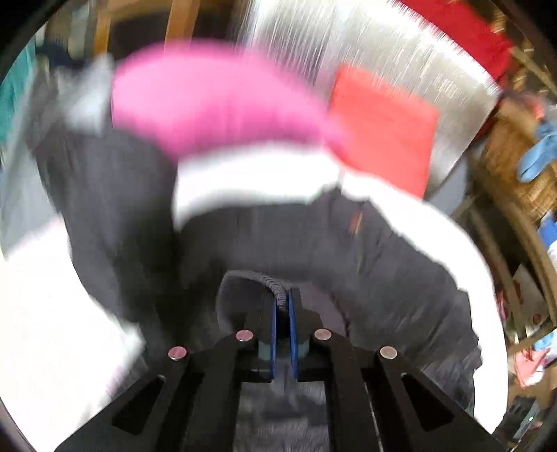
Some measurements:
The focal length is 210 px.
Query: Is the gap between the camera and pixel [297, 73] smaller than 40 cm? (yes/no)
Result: no
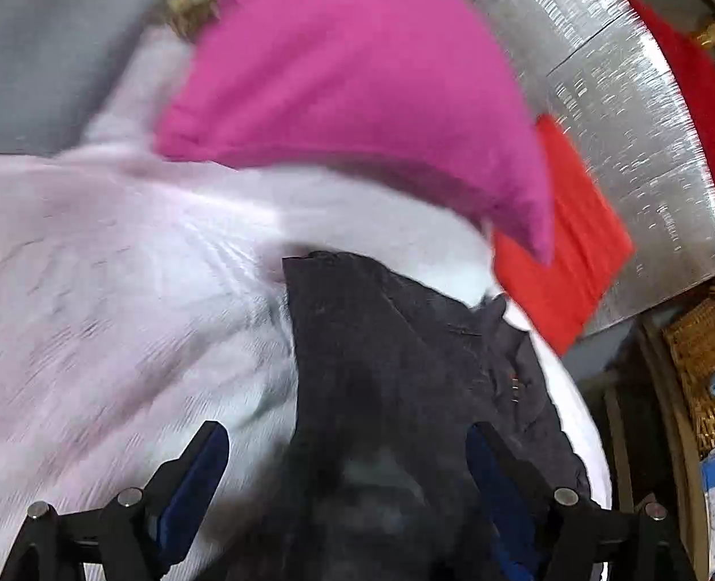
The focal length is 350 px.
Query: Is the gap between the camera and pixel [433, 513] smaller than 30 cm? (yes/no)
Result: yes
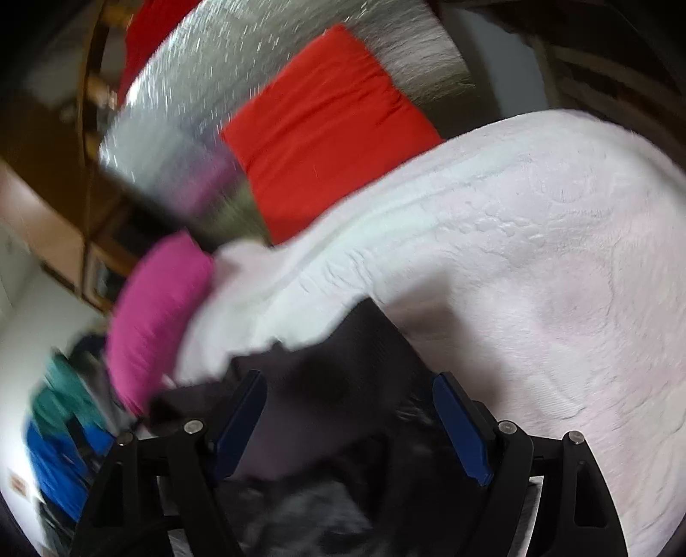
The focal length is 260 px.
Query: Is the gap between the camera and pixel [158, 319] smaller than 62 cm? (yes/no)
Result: yes
